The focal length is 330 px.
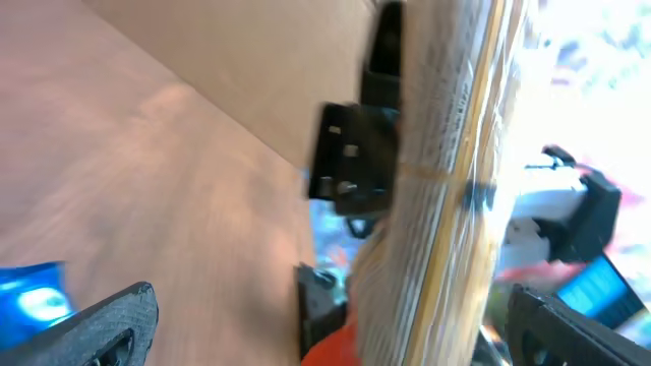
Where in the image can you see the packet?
(447, 174)

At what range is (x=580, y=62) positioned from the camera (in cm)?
87.8

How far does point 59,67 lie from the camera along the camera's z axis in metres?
0.50

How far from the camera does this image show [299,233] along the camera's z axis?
0.71 m

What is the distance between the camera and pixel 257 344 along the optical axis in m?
0.43

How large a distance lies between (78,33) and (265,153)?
44.7 centimetres

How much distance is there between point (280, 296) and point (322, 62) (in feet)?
1.87

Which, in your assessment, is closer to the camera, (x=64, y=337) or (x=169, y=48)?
(x=64, y=337)

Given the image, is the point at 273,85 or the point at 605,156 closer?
the point at 273,85

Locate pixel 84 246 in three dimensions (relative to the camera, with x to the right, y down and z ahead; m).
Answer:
(-0.256, 0.066, 0.347)

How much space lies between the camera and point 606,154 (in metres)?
1.00

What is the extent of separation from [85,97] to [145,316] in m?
0.55

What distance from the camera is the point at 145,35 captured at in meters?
0.74

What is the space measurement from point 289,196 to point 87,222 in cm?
46.6

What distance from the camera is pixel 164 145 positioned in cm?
56.5

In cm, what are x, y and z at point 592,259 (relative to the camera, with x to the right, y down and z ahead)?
(33.0, 9.4, 40.5)

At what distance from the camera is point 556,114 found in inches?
36.92

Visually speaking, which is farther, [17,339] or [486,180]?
[17,339]
